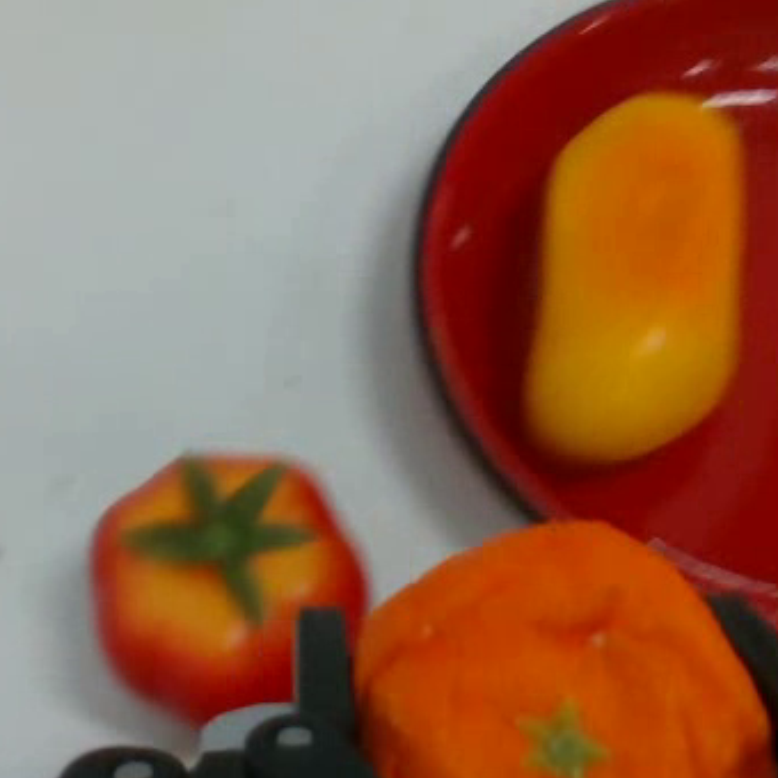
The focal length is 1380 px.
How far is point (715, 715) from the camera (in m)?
0.158
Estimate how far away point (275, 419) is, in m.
0.425
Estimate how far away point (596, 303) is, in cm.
38.3
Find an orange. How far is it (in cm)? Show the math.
Position in the image: (568, 703)
Edge pixels: (363, 719), (758, 694)
Apparent span = sqrt((758 - 363)**2 + (719 - 694)**2) = 396 px
Actual span ~ 4.6 cm
Distance from the camera = focal length * actual span / apparent span = 1380 * 4.6 / 396 = 16.0 cm
